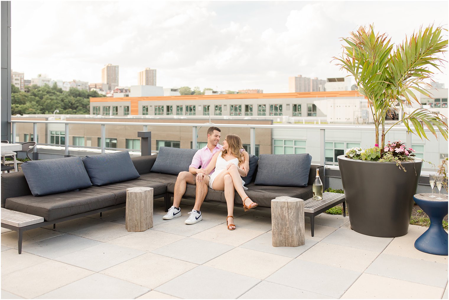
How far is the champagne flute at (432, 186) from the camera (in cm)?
357.2
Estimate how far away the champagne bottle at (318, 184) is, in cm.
419.9
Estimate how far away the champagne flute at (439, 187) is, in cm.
353.3
